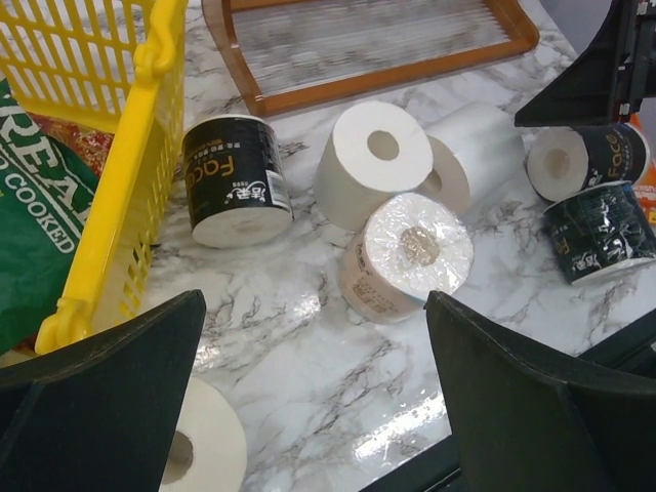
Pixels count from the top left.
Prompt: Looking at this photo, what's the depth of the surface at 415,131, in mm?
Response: Somewhere near 430 mm.

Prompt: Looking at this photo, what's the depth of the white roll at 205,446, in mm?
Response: Somewhere near 286 mm.

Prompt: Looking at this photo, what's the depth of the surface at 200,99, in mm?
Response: Somewhere near 501 mm.

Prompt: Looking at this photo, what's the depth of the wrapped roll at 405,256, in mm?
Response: Somewhere near 369 mm.

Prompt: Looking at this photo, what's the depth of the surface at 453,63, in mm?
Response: Somewhere near 599 mm.

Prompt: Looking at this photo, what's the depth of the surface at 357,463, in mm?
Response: Somewhere near 399 mm.

